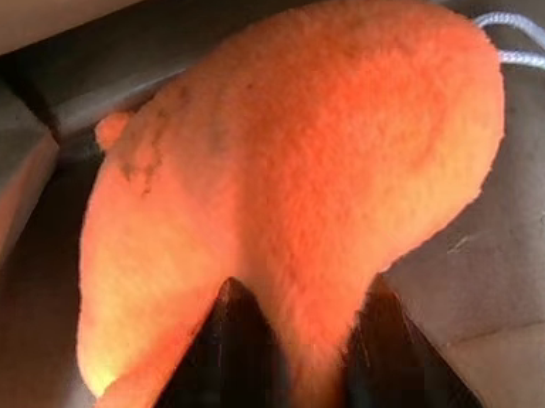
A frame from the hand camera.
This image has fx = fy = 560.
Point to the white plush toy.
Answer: no white plush toy in view
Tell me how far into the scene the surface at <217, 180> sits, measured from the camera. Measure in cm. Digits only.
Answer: 8.4
